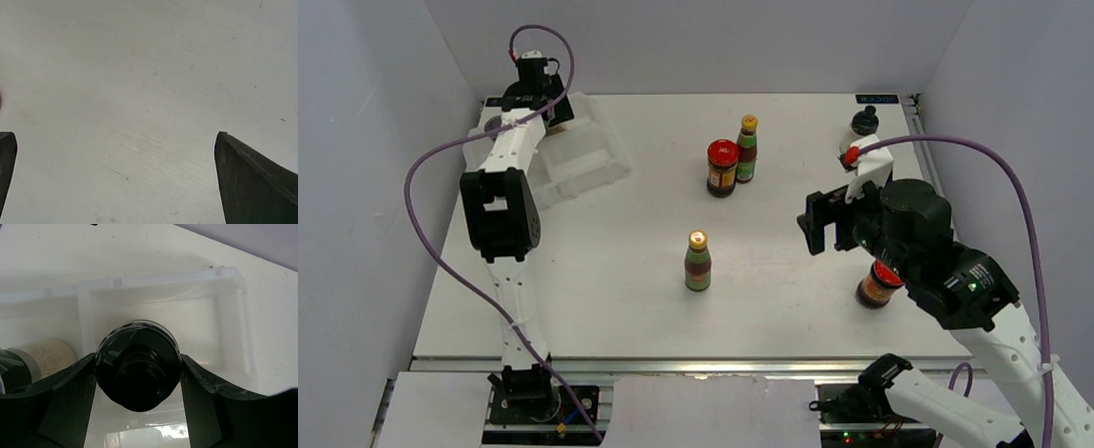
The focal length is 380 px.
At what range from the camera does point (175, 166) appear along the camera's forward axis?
444mm

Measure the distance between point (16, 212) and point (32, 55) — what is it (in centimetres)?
18.9

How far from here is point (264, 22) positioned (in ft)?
1.631

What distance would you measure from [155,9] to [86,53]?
0.108 metres

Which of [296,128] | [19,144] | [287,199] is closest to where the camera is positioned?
[287,199]

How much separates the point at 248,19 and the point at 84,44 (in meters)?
0.217

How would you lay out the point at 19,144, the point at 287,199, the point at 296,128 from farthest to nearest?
the point at 296,128
the point at 19,144
the point at 287,199

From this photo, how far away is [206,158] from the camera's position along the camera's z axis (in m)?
0.449

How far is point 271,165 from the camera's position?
0.364 feet

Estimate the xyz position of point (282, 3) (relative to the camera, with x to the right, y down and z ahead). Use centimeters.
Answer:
(17.8, -14.5, 50.6)

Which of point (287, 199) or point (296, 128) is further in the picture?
point (296, 128)

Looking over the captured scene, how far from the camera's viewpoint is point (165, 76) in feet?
1.541

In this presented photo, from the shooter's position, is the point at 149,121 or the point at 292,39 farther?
the point at 292,39

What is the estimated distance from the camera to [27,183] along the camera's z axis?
427 mm

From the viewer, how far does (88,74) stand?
0.463m

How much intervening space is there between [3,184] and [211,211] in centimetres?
33.5

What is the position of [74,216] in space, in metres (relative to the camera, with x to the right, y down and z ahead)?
(-0.084, 0.116, 0.423)

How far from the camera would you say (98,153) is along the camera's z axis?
44.1cm

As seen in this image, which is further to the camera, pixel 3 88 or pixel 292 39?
pixel 292 39

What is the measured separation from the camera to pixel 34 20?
475 millimetres

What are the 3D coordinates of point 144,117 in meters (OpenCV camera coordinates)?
(-0.006, 0.007, 0.455)

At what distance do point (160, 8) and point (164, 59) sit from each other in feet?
0.235

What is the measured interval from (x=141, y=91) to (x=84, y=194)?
5.49 inches
